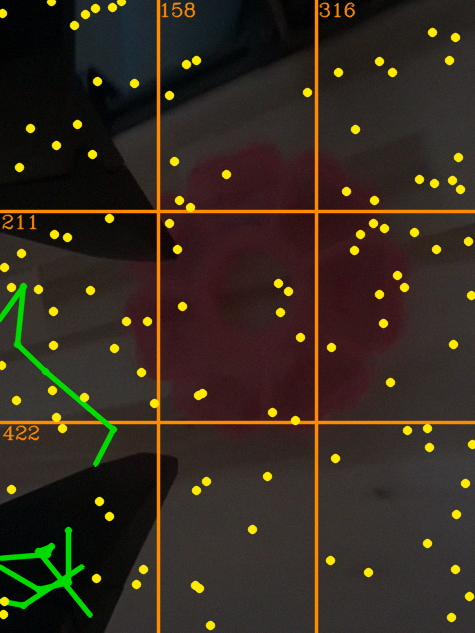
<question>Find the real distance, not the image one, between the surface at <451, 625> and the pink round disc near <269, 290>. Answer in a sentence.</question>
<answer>In the real scene, the surface at <451, 625> and the pink round disc near <269, 290> are separated by 15.6 centimeters, point to point.</answer>
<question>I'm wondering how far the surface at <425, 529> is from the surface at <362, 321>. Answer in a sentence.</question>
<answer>distance from the surface at <362, 321> to the surface at <425, 529> is roughly 9.0 centimeters</answer>
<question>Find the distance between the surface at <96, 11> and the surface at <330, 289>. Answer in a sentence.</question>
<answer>The Euclidean distance from the surface at <96, 11> to the surface at <330, 289> measures 21.7 centimeters.</answer>
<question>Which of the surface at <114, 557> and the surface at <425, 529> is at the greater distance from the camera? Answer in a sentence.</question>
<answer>In terms of distance to the camera, between the surface at <114, 557> and the surface at <425, 529> the larger belongs to the surface at <425, 529>.</answer>
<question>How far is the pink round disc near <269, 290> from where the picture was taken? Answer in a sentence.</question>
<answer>From the viewpoint of this photo, the pink round disc near <269, 290> is 19.8 centimeters away.</answer>
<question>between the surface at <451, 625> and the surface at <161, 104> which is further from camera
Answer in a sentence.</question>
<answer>Measured from the camera, the farther of the surface at <451, 625> and the surface at <161, 104> is the surface at <161, 104>.</answer>
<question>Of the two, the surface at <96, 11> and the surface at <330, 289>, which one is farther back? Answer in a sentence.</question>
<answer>Measured from the camera, the farther of the surface at <96, 11> and the surface at <330, 289> is the surface at <96, 11>.</answer>
